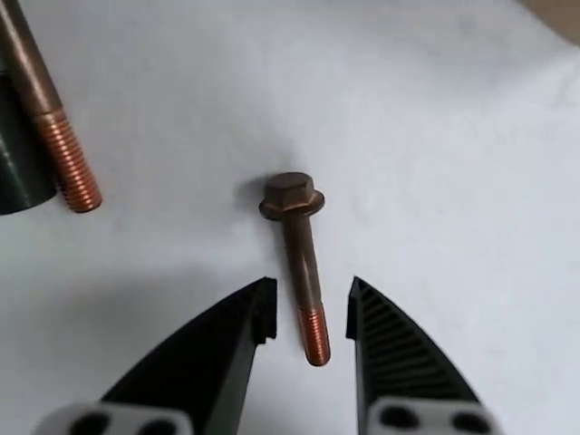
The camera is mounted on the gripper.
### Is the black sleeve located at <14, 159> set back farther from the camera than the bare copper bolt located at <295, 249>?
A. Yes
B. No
B.

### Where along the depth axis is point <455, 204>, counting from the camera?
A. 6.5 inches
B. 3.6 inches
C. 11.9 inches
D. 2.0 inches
A.

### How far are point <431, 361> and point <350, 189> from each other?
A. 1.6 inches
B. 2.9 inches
B.

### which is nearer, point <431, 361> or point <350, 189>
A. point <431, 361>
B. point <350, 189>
A.

